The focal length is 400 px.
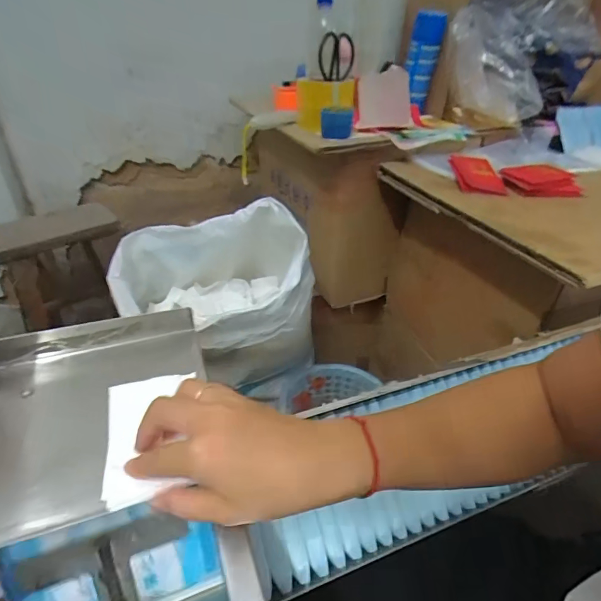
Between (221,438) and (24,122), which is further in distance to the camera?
(24,122)

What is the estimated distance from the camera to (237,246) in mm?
892

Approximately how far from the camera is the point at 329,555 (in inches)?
13.46

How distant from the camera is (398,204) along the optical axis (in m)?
0.903

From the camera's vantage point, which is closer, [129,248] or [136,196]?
[129,248]

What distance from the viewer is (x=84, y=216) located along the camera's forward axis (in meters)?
1.193

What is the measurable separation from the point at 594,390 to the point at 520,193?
0.523 metres

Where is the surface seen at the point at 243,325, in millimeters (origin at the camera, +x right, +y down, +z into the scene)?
(-95, 42, 677)

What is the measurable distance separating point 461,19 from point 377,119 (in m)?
0.225

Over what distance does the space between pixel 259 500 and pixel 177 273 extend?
30.28 inches

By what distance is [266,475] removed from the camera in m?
0.235

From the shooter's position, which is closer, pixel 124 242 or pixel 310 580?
pixel 310 580

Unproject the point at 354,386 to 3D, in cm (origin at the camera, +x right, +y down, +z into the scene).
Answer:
(14.3, 22.8, 106.3)

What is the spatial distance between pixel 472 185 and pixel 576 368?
1.622 ft

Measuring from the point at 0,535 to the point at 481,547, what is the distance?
1.487ft

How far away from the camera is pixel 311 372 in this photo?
3.408ft

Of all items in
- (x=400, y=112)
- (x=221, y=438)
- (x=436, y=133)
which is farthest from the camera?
(x=400, y=112)

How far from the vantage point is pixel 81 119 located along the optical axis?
46.87 inches

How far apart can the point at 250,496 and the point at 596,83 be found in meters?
1.229

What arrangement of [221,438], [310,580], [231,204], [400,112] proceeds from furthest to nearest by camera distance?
[231,204] > [400,112] > [310,580] > [221,438]

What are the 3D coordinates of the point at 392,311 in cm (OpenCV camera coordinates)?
(23.2, 2.8, 100.8)

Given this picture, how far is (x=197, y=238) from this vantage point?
850mm

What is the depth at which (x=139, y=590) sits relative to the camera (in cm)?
34.0
